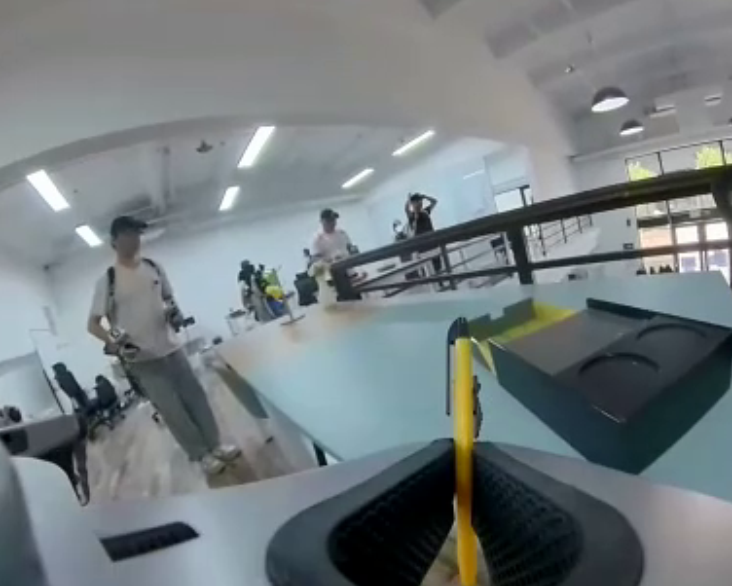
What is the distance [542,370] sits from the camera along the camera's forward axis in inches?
10.39

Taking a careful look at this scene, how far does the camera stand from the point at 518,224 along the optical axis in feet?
3.205

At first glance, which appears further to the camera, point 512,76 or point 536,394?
point 512,76

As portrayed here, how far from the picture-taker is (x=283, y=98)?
201.0 centimetres

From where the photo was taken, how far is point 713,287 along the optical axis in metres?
0.338

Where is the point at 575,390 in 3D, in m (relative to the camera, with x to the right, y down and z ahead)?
(0.181, 0.090, 0.209)

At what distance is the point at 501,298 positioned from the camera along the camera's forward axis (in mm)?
845

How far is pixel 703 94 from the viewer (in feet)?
7.901

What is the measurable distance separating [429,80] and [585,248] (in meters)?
4.466

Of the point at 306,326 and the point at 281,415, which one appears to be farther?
the point at 306,326

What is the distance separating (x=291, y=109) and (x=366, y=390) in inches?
86.39

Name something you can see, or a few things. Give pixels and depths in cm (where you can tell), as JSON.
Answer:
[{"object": "box", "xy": [618, 372], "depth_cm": 19.9}, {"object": "knife", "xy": [464, 419]}]

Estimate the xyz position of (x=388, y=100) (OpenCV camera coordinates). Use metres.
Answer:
(0.118, -1.847, 2.586)

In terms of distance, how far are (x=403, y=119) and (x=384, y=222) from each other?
13.131 feet

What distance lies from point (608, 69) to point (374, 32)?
13.657 ft

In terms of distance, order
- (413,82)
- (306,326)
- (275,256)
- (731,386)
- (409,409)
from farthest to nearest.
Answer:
(275,256), (413,82), (306,326), (409,409), (731,386)

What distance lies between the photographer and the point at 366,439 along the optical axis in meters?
0.417

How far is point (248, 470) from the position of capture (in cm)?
193.0
